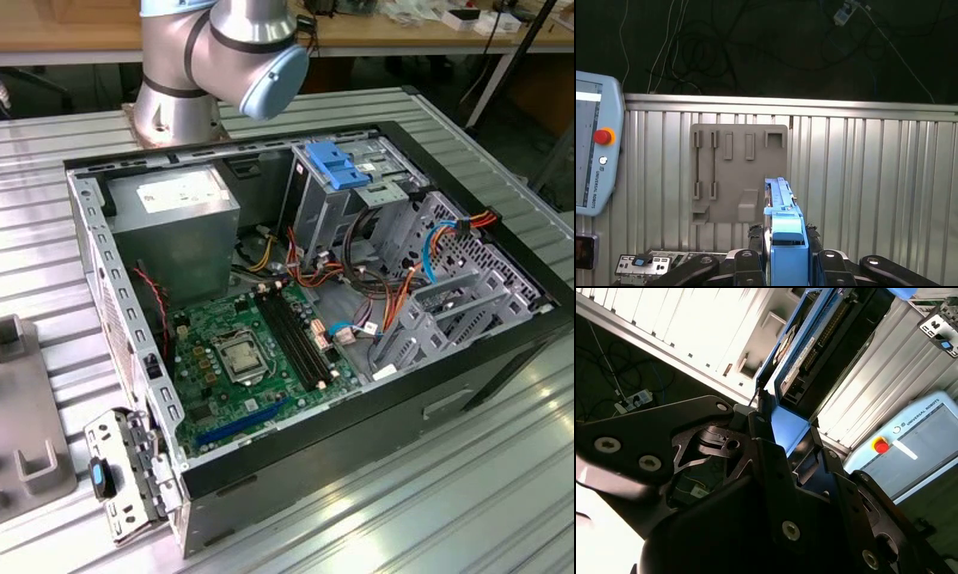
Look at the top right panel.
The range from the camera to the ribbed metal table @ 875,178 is 521 mm.
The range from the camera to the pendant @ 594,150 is 484 mm.
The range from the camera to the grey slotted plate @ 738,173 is 512 mm.
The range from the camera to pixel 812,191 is 523 mm.
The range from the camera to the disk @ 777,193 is 206 mm.
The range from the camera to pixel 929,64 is 1333 mm.
